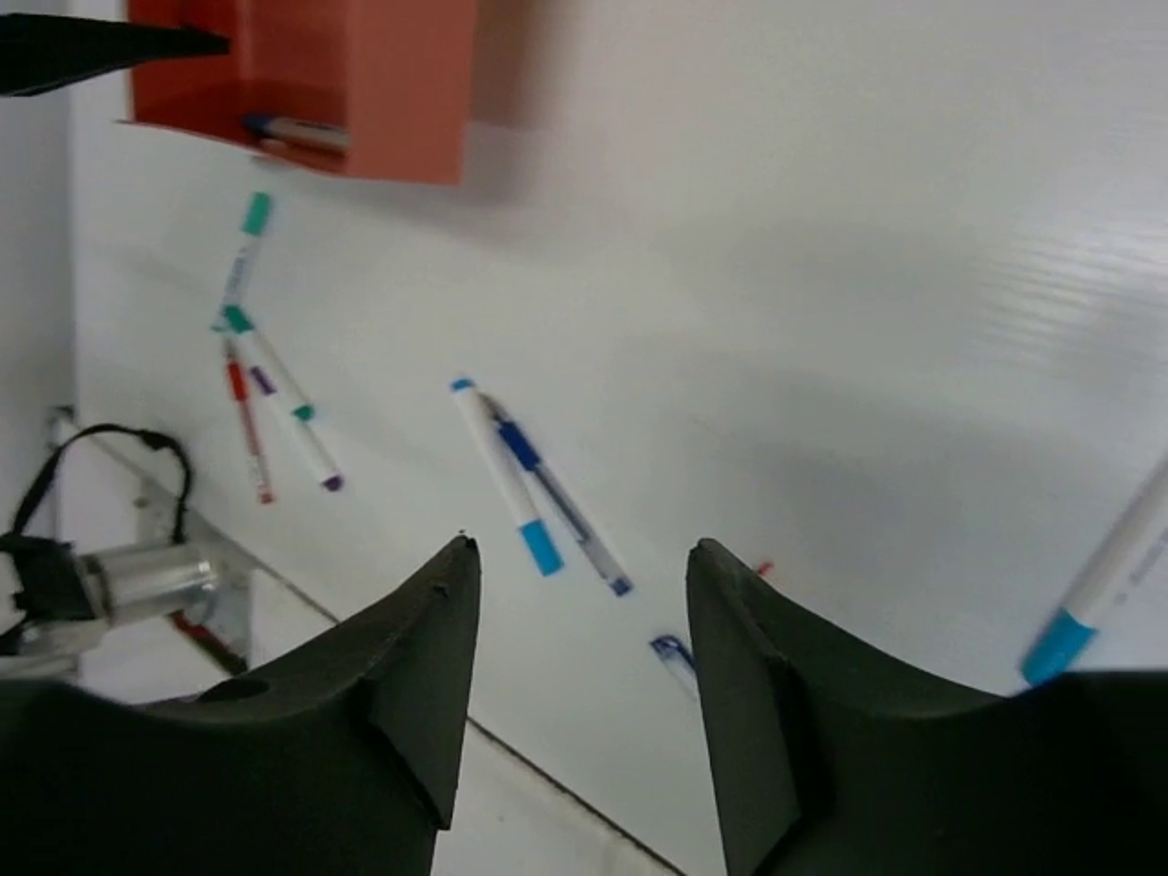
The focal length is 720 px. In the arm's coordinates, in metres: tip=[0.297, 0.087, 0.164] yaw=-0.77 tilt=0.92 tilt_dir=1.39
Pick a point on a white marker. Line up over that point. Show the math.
White marker: at (508, 482)
Where the gripper would land: (846, 450)
Offset right in the image ~ -0.183 m
Offset up in the image ~ -0.031 m
Image right, in the arm's axes = (cos(yaw), sin(yaw)) = (cos(-0.77), sin(-0.77)) = (0.718, -0.696)
Image up, in the arm's axes = (-sin(yaw), cos(yaw)) = (0.696, 0.718)
Move = offset right * image right + offset up * image up = -0.183 * (0.718, -0.696) + (-0.031) * (0.696, 0.718) = (-0.153, 0.105) m
New position = tip + move = (0.297, 0.087) + (-0.153, 0.105) = (0.144, 0.192) m
Distance to move = sqrt((-0.153)**2 + 0.105**2) = 0.186 m
Lined up before moving (within 0.02 m)? 0.186 >= 0.02, so no
